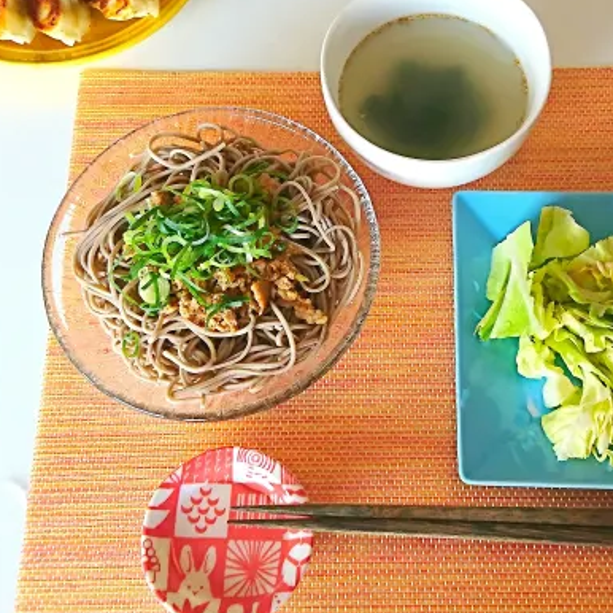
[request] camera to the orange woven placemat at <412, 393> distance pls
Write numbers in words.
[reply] fifty-six centimetres
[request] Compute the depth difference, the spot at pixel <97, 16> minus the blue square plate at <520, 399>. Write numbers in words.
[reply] twelve centimetres
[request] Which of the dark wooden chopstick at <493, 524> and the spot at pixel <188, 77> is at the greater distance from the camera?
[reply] the spot at pixel <188, 77>
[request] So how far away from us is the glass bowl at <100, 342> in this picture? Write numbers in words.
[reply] fifty-five centimetres
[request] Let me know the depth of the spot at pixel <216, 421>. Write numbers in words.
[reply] fifty-three centimetres
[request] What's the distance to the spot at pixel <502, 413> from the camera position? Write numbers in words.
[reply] fifty-two centimetres
